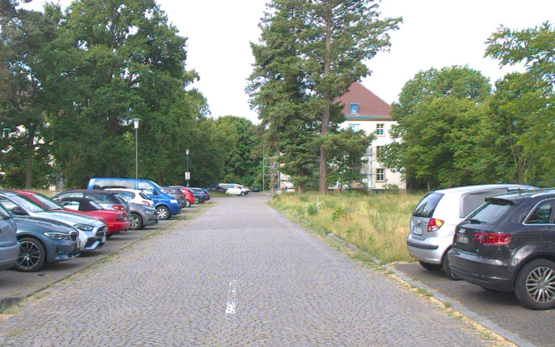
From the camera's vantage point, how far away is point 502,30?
15774 millimetres

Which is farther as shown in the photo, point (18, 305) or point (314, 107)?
point (314, 107)

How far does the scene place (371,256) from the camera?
1504cm

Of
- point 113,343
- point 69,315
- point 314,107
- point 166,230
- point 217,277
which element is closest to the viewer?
point 113,343

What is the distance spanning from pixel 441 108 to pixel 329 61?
15875 millimetres

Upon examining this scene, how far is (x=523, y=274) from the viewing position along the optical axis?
865 centimetres

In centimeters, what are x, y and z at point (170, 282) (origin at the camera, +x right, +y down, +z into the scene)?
(-174, 168, 1097)

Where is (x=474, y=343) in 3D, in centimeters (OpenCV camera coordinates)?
(201, 165, 703)

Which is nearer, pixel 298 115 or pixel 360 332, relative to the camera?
pixel 360 332

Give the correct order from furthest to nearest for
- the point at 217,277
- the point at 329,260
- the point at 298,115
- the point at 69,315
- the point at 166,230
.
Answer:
the point at 298,115, the point at 166,230, the point at 329,260, the point at 217,277, the point at 69,315

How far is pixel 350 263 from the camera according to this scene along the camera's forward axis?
14.0 metres

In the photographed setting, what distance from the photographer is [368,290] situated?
1020 cm

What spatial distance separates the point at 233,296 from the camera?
31.5 feet

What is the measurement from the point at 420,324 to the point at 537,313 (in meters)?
1.58

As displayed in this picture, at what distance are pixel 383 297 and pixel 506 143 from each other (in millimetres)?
61952

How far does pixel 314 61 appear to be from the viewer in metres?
73.9

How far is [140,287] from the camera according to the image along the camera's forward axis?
34.7 ft

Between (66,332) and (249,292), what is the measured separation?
3.38 metres

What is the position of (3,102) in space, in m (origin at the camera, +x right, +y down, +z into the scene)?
(-23.87, -5.92, 58.61)

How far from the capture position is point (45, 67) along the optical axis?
73.5 metres

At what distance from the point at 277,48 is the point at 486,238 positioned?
6679cm

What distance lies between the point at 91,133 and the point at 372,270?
6278 centimetres

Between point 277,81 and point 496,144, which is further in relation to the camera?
point 277,81
